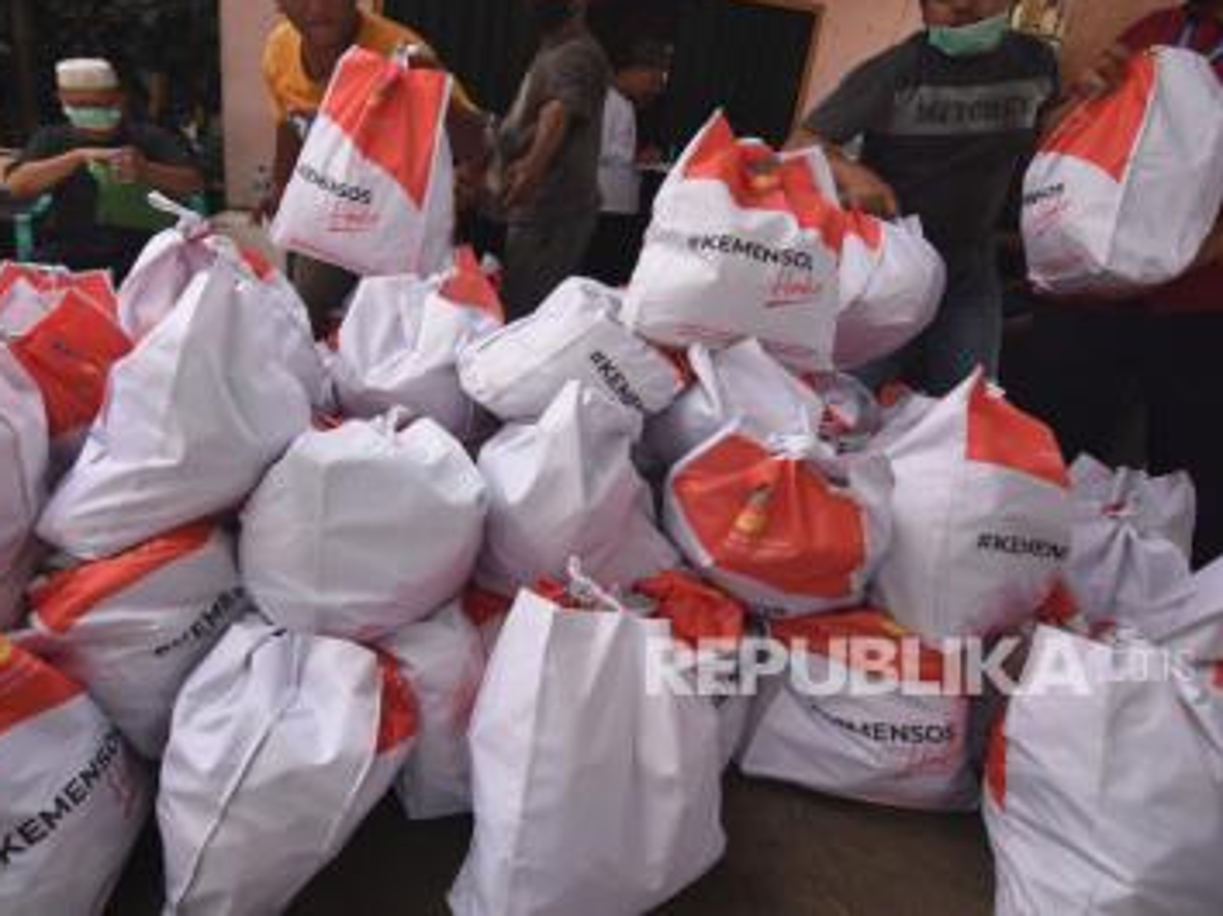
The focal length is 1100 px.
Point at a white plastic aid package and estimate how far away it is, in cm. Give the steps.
Position in the image: (184, 416)
Edges: (84, 558), (274, 292)
Size in pixels = sqrt((274 - 84)**2 + (558 - 292)**2) = 327 px
True size ~ 38.7 cm
Distance from the camera = focal length * true size / size in pixels = 1100 * 38.7 / 327 = 130.2 cm
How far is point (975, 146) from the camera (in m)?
1.883
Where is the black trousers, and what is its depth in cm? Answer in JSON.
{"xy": [1172, 406], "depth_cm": 175.1}
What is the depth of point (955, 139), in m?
1.881
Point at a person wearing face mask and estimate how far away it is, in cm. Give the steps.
Position in the image: (627, 160)
Edges: (609, 281), (644, 39)
Size in pixels = sqrt((644 - 609)**2 + (281 - 39)**2) = 245 px
True size ~ 78.9 cm
Distance from the camera = focal length * true size / size in pixels = 1100 * 78.9 / 245 = 354.2 cm
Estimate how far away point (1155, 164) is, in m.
1.599
